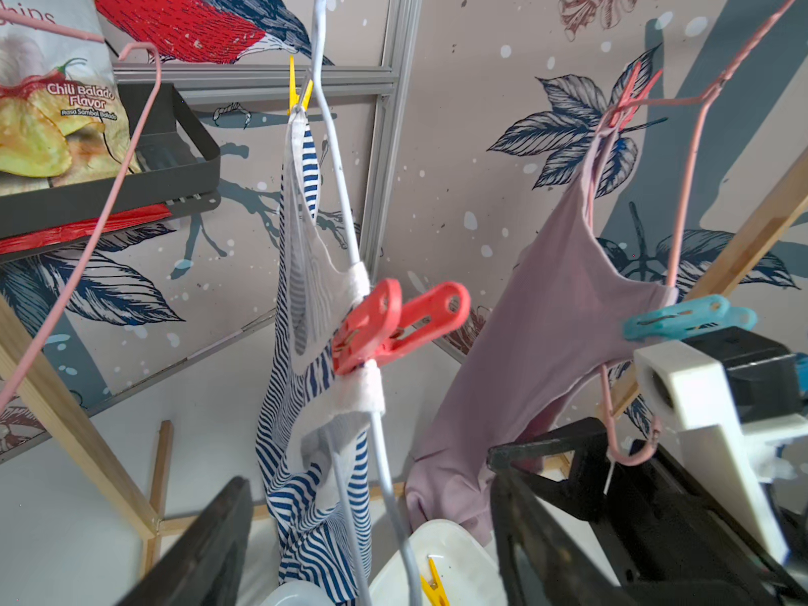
Is the teal clothespin at [706, 314] located at the right of the gripper, in this picture? -> yes
Compute the depth of the teal clothespin at [706, 314] in camera coordinates. Answer in cm. -> I'd estimate 16.8 centimeters.
